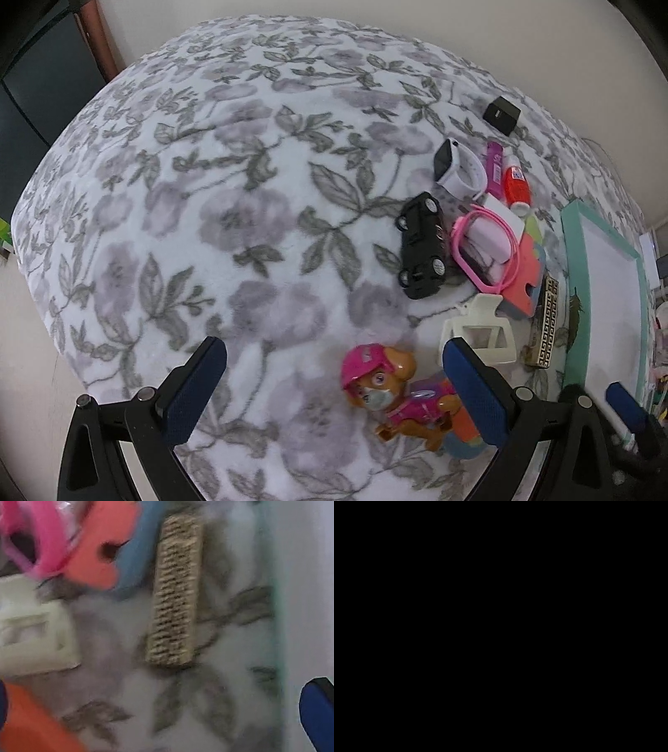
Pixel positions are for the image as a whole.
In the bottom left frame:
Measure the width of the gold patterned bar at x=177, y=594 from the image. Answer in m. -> 0.024 meters.
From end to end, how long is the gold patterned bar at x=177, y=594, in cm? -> 8.6 centimeters.
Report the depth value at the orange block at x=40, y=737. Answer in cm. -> 16.1 centimeters.
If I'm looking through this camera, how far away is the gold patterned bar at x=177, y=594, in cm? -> 18.4 centimeters.
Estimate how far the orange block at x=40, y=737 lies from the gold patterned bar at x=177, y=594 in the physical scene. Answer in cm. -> 10.2 centimeters.
